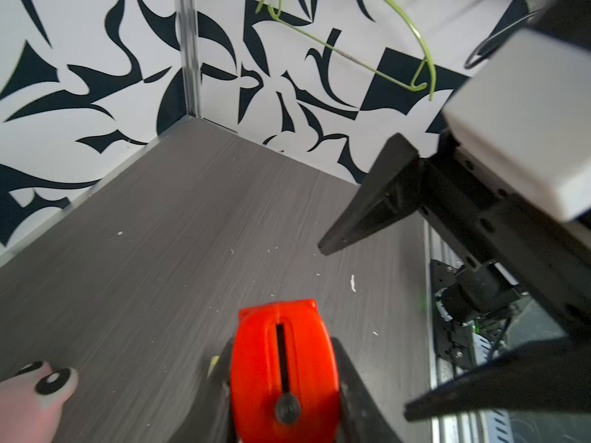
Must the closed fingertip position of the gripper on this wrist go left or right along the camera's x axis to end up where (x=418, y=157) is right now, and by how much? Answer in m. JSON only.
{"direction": "right", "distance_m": 0.073}

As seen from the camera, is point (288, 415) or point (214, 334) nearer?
point (288, 415)

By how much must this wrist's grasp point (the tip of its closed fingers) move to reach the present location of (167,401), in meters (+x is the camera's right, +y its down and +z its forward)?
(-0.168, 0.181, 0.236)

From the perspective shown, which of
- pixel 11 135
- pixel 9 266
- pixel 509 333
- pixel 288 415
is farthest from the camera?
pixel 509 333

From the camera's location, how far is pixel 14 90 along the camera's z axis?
338mm

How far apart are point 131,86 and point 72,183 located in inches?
9.43

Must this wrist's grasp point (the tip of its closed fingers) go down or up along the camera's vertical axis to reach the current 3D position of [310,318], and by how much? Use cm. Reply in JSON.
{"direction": "up", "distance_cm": 1.9}

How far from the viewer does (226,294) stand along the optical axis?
17.16 inches

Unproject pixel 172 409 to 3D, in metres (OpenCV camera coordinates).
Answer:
(-0.165, 0.236, 0.329)

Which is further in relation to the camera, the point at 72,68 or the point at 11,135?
the point at 72,68

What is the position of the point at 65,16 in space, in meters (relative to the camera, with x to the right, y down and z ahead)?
(-0.374, -0.310, 0.367)

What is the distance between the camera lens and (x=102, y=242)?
0.437m

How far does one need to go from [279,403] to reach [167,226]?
1.621 feet

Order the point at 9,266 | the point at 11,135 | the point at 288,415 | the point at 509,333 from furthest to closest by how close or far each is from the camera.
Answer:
the point at 509,333 → the point at 9,266 → the point at 11,135 → the point at 288,415

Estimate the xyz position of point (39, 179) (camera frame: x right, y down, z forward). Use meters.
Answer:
(-0.460, -0.071, 0.413)

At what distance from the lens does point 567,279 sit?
0.090m

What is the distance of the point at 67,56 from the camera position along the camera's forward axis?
389mm

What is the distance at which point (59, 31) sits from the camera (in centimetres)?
36.6

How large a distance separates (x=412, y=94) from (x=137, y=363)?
2.374ft

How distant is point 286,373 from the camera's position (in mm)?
72

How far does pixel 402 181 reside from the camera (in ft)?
0.486

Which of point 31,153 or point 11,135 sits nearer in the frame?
point 11,135

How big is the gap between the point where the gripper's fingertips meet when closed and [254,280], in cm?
37.9

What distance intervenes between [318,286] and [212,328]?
20.4 centimetres

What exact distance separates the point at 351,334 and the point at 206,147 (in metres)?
0.549

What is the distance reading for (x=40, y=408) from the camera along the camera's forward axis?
0.247 meters

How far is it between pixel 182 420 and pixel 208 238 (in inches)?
10.74
